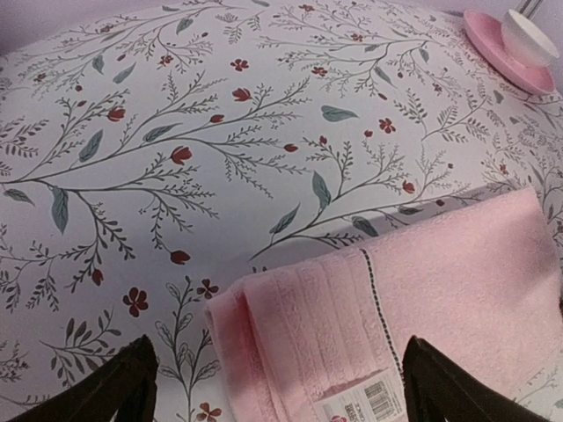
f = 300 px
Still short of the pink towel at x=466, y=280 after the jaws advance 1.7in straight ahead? Yes
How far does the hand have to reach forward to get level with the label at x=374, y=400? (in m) 0.018m
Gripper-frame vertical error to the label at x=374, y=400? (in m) Down by 0.073m
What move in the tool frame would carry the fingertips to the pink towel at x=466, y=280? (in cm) Right by 13.0cm, then down by 3.6cm, then forward by 7.6cm
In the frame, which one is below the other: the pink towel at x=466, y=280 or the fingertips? The fingertips
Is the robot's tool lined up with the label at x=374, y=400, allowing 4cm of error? No
